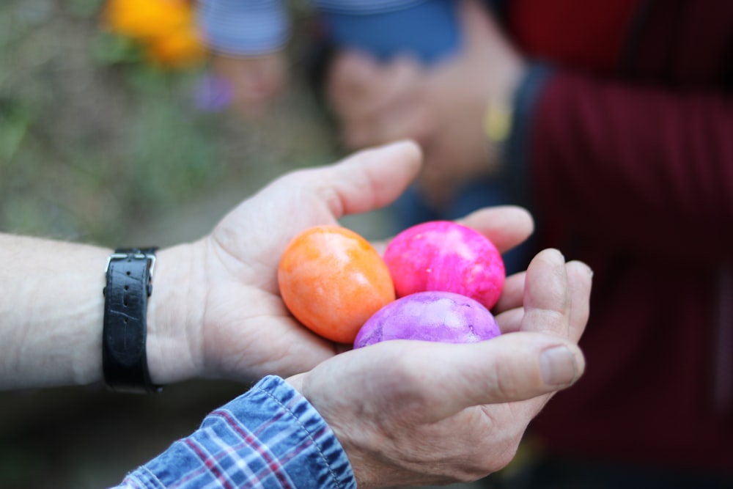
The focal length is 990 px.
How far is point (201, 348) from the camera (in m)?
0.422
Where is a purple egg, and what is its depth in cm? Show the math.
Position in the image: (430, 320)
Edge pixels: (361, 326), (493, 317)
Span in the image = sqrt((493 - 361)**2 + (326 - 317)**2) = 132 px
True span ~ 5.1 cm
Distance = focal length * true span / span in the image = 990 * 5.1 / 132 = 38.2 cm
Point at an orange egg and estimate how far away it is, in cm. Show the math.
Position in the image: (333, 281)
Edge pixels: (294, 239), (367, 318)
Span in the image = sqrt((367 - 294)**2 + (318 - 239)**2) = 108 px
True span ~ 4.5 cm
Distance = focal length * true span / span in the image = 990 * 4.5 / 108 = 41.2 cm
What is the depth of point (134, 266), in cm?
42.7
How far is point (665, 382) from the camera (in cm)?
51.7
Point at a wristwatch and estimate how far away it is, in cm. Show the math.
Position in the image: (127, 320)
Edge pixels: (125, 391), (130, 249)
Span in the image = sqrt((130 - 125)**2 + (391 - 249)**2) = 142 px
True span ~ 6.0 cm
Distance = focal length * true span / span in the image = 990 * 6.0 / 142 = 41.8 cm
